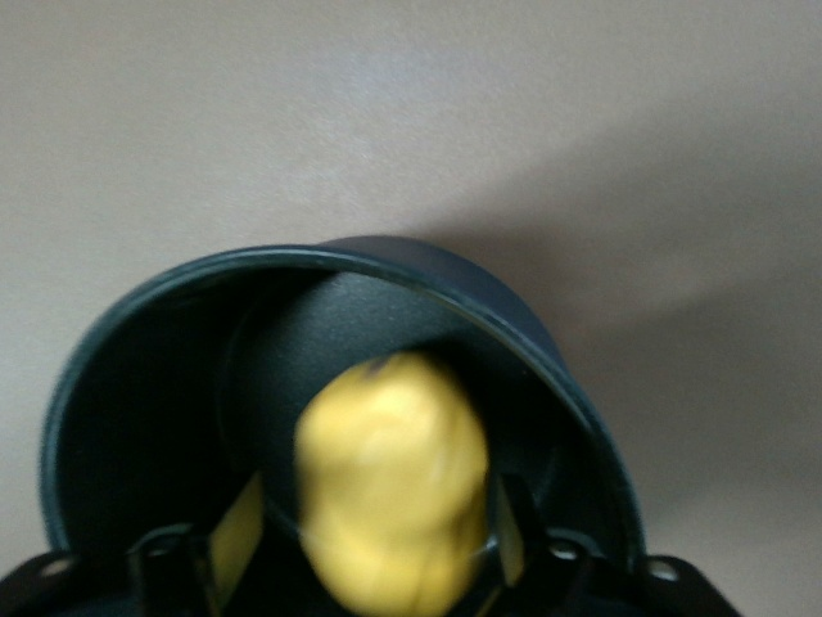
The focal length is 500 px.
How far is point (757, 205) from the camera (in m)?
0.170
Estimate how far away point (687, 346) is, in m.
0.186
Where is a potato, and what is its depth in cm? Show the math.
Location: (392, 501)
Edge pixels: (298, 485), (486, 485)
Size in pixels = 486 − 298 = 188 px
True size ≈ 6.2 cm
Depth = focal length × true size ÷ size in pixels = 500 × 6.2 ÷ 188 = 16.5 cm
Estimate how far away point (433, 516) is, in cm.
14.9
